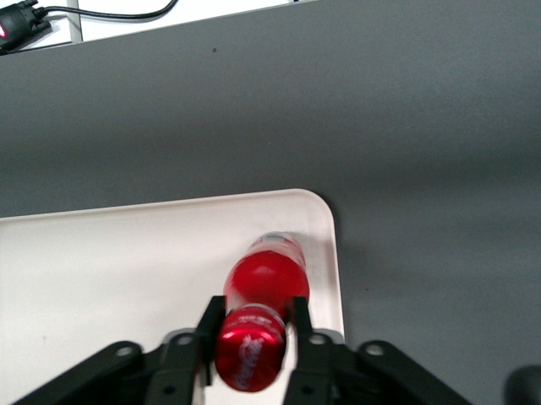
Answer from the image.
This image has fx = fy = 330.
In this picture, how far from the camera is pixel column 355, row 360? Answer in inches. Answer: 4.1
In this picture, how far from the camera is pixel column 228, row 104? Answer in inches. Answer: 12.6
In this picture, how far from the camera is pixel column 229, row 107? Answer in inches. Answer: 12.5
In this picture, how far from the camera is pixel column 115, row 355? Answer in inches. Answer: 4.0
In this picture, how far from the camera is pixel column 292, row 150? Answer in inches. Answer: 12.3
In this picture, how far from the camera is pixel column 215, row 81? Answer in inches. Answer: 12.6
